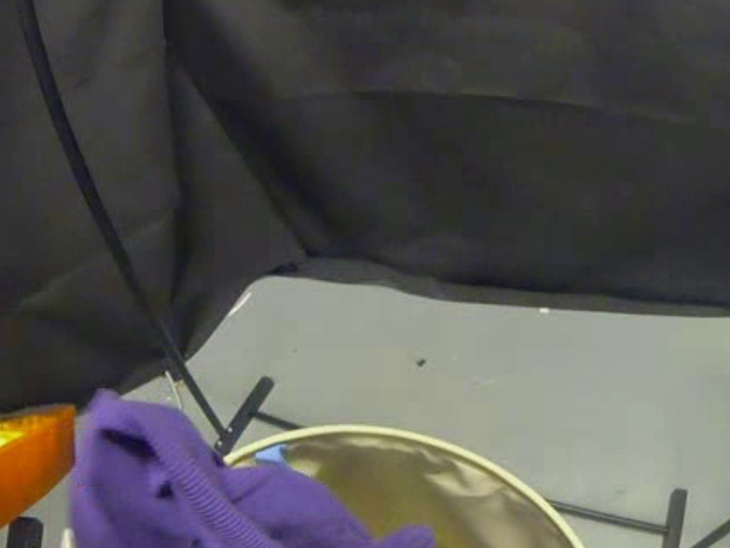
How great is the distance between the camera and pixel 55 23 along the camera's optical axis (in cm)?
73.2

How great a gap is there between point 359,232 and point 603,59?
62.6 cm

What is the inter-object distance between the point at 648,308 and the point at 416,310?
0.514m

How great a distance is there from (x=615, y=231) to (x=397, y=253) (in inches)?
17.96

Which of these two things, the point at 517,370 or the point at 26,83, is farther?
the point at 517,370

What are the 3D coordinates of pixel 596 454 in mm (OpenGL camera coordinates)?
(420, -368, -889)

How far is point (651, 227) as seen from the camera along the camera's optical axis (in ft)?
3.144

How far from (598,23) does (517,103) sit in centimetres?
21.7

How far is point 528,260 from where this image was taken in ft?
3.606

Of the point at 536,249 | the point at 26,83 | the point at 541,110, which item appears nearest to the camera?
the point at 26,83

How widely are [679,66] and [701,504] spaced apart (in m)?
0.875

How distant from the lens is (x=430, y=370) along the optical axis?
106.9 cm

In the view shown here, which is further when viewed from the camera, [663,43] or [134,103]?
[134,103]

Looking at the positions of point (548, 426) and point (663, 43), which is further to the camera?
point (548, 426)

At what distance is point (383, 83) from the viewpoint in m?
0.925

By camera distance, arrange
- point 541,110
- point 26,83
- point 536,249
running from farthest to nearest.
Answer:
1. point 536,249
2. point 541,110
3. point 26,83

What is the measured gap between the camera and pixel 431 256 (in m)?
1.159

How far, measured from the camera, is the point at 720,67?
711 millimetres

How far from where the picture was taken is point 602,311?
3.640 feet

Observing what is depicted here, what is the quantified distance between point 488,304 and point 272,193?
0.538m

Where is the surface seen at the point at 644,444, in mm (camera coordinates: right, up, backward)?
(519, -351, -883)

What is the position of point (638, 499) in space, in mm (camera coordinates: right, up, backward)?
(478, -444, -808)

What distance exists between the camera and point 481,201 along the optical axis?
1036 mm
